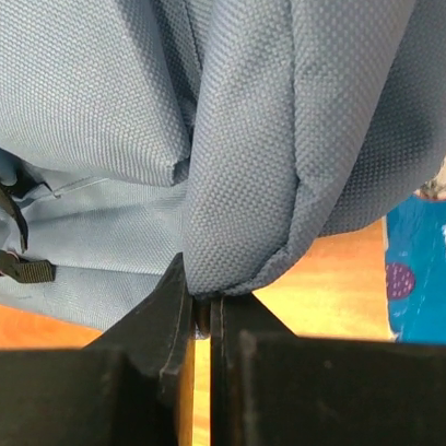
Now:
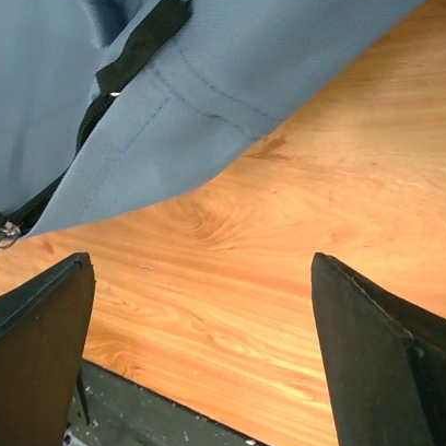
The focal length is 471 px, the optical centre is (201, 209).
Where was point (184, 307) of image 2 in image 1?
hidden
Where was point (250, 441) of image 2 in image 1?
out of view
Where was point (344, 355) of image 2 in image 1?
on the gripper
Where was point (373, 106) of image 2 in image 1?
hidden
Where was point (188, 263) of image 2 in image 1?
hidden
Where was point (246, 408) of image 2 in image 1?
out of view
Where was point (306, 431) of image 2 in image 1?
out of view
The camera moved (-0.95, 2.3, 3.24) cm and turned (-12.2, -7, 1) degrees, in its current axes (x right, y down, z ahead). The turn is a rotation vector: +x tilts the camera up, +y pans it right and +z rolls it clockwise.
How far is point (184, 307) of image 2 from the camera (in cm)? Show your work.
Match in image 1: hidden, so can't triangulate
Depth ≈ 32.4 cm
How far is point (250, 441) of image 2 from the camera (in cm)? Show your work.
Match in image 1: out of view, so can't triangulate
Depth ≈ 32.5 cm
